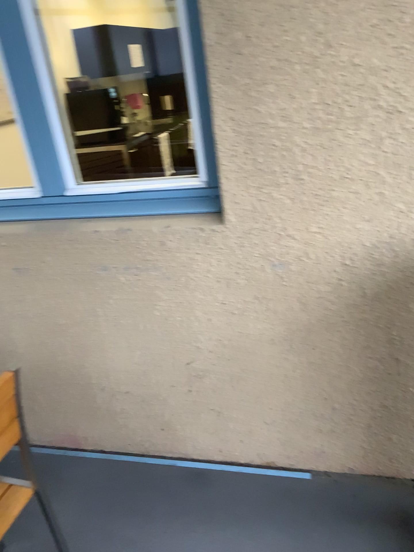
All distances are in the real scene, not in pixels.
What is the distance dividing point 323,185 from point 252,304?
1.46ft

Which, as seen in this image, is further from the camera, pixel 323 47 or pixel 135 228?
pixel 135 228

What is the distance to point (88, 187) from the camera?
1647 mm

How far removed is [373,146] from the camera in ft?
3.91

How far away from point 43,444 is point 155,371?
29.1 inches

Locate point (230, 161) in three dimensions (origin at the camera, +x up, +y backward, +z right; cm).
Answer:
(31, -130, 7)

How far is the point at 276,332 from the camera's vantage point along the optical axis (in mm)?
1511

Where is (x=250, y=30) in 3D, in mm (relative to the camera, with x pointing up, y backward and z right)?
(602, -1150, 111)

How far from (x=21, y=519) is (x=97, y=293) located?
825 millimetres

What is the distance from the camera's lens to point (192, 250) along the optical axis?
1.46 metres

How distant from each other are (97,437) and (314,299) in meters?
1.14

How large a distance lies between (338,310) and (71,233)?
91 cm

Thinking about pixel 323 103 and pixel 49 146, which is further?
pixel 49 146

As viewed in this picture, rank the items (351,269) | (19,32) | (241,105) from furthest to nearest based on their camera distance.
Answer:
1. (19,32)
2. (351,269)
3. (241,105)

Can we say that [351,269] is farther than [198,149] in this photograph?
No

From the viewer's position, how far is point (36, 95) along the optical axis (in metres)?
1.53

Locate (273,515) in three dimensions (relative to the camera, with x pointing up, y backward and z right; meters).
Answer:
(-0.85, -1.59, 0.23)

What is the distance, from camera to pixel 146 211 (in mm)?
1530

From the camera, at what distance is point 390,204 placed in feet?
4.10

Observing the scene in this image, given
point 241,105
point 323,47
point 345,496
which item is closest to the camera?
point 323,47

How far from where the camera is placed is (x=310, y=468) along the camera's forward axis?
1711mm

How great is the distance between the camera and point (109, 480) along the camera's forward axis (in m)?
1.80

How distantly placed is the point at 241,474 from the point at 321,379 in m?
0.52
